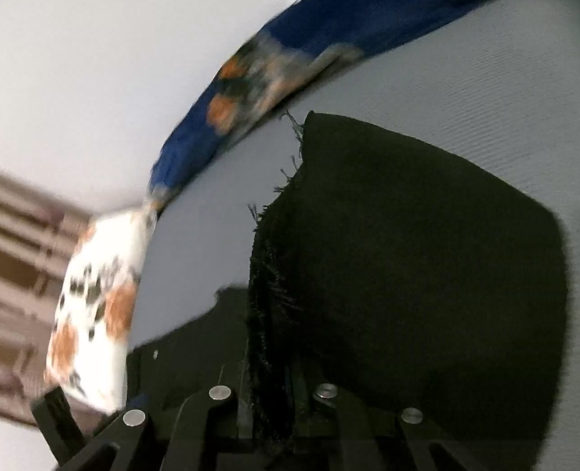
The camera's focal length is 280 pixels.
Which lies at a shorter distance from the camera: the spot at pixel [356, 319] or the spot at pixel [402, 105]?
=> The spot at pixel [356, 319]
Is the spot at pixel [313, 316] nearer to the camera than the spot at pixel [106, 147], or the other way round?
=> The spot at pixel [313, 316]
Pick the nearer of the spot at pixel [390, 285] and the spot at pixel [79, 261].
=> The spot at pixel [390, 285]
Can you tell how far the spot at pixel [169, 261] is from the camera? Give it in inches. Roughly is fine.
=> 22 inches
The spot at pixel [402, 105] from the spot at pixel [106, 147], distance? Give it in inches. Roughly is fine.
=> 30 inches
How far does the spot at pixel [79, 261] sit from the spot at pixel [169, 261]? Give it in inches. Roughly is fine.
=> 19 inches
